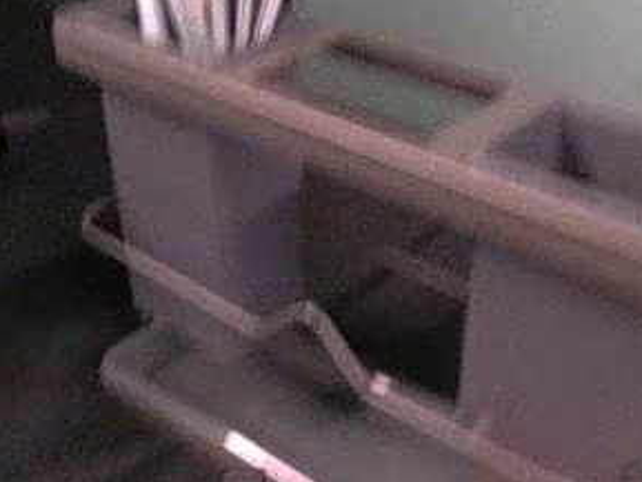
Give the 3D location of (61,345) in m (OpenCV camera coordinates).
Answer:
(-0.115, 0.046, 0.402)

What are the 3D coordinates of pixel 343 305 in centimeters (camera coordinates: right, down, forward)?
(1.1, 3.1, 43.3)

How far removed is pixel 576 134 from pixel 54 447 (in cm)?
23.7

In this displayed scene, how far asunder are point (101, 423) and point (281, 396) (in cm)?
7.3

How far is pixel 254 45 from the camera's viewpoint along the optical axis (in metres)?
0.276

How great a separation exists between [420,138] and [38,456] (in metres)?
0.214

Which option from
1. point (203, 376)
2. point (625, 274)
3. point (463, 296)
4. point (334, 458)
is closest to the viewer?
point (625, 274)

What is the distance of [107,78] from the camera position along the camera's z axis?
0.285 m

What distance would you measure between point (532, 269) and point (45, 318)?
0.891 ft

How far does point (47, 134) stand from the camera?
566 mm

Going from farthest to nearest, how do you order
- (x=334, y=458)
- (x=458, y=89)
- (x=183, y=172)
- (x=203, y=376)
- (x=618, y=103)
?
(x=618, y=103) > (x=203, y=376) > (x=334, y=458) > (x=183, y=172) > (x=458, y=89)

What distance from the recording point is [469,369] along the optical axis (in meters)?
0.250

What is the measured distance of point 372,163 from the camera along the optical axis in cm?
22.4

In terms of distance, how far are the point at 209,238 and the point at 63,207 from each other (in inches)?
8.83

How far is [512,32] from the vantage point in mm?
830

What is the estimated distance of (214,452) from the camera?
0.342m

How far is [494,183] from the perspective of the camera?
8.03 inches

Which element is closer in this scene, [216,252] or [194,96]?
[194,96]

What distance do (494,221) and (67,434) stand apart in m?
0.224

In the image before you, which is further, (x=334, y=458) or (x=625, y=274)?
(x=334, y=458)

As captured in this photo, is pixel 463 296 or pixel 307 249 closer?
pixel 307 249

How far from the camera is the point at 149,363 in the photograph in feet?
1.230

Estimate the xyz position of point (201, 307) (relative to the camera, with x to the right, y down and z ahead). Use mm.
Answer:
(-43, 23, 322)
